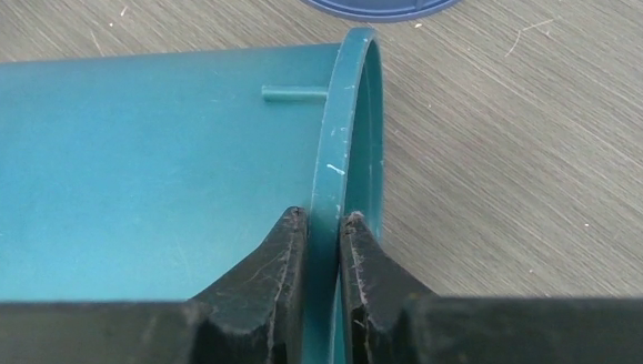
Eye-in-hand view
is the spot at pixel column 522, row 168 further away than 20 cm from cam
Answer in JSON.
Answer:
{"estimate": true}
Estimate how far from the lens the spot at pixel column 124, row 286 is. (in centimetres) Roughly is fine. Answer in JSON.
Answer:
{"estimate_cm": 15}
Which sits closer to the camera, the spot at pixel column 639, row 258 or the spot at pixel column 380, row 314, in this frame? Answer in JSON.
Answer:
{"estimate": "spot at pixel column 380, row 314"}
